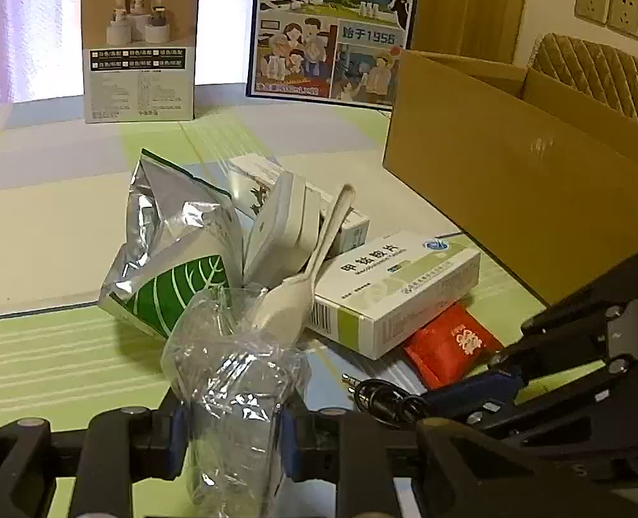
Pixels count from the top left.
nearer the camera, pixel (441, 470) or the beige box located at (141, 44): pixel (441, 470)
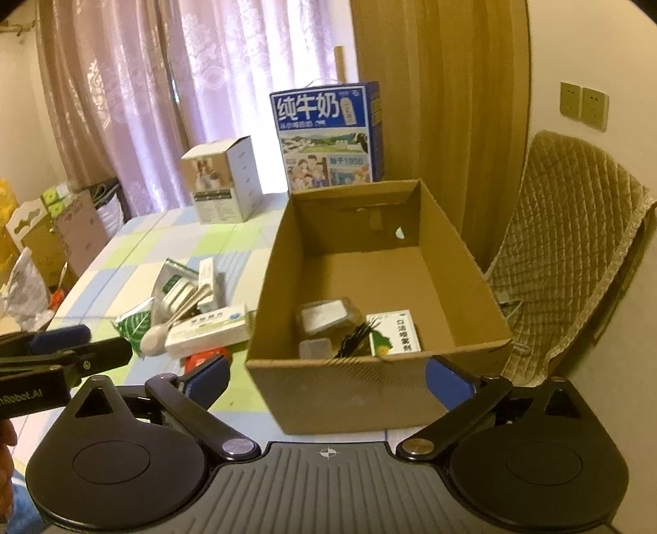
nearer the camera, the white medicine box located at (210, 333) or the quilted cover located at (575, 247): white medicine box
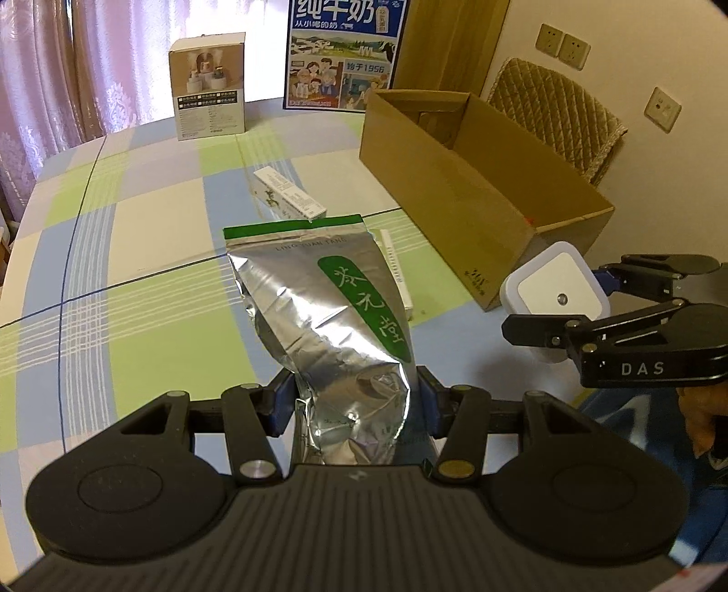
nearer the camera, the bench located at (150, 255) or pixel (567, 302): pixel (567, 302)
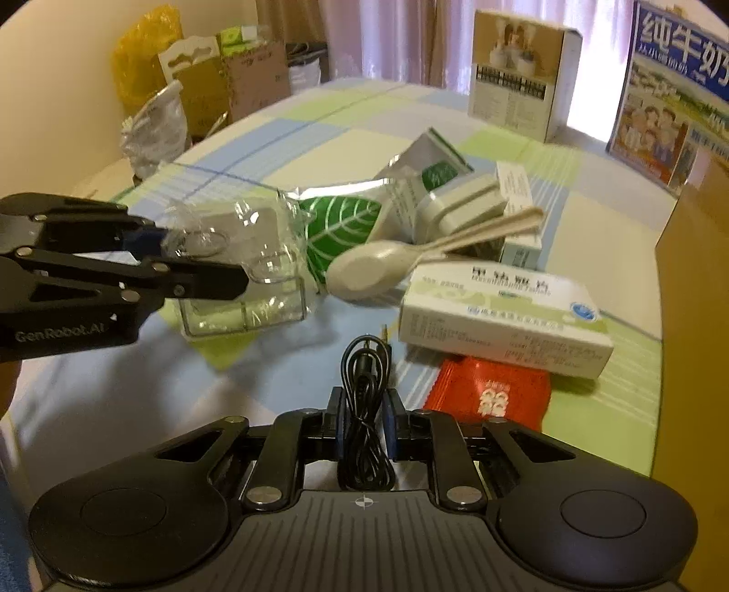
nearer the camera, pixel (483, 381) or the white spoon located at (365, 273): pixel (483, 381)
